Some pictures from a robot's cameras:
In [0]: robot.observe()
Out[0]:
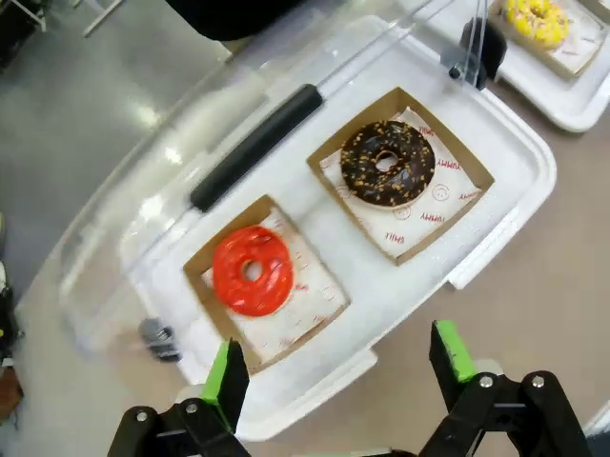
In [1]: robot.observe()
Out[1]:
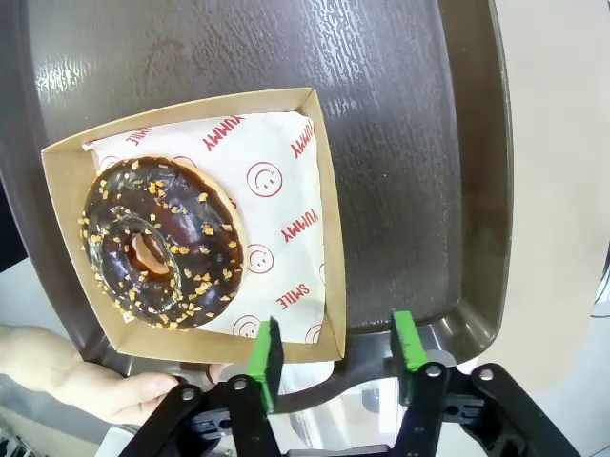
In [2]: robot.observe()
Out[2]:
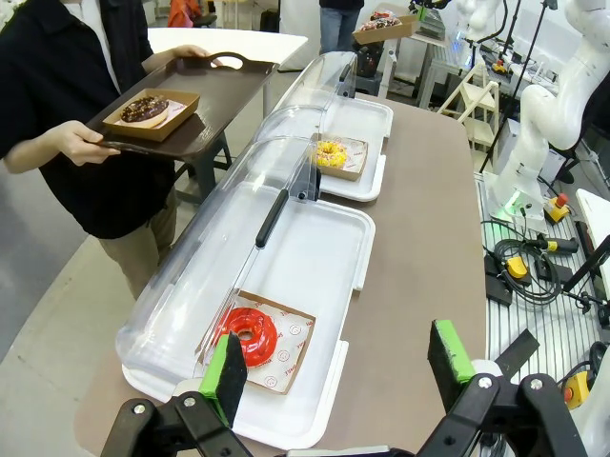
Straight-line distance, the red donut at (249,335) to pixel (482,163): 209.3cm.
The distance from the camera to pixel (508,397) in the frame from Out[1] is 8.1cm.
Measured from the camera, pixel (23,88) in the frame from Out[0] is 235.0cm away.
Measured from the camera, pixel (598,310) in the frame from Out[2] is 73.3cm away.
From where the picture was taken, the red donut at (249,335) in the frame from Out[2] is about 48.4cm away.
